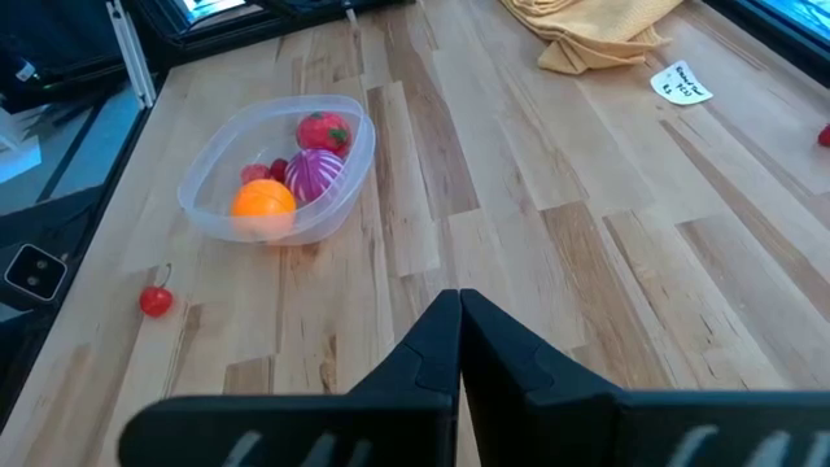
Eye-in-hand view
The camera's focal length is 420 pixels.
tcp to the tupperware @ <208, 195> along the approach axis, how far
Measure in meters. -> 0.307m
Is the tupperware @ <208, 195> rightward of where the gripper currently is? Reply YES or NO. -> NO
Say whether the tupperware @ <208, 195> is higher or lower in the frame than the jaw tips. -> higher
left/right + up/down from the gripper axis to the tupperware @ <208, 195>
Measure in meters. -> left 0.225m, then down 0.053m
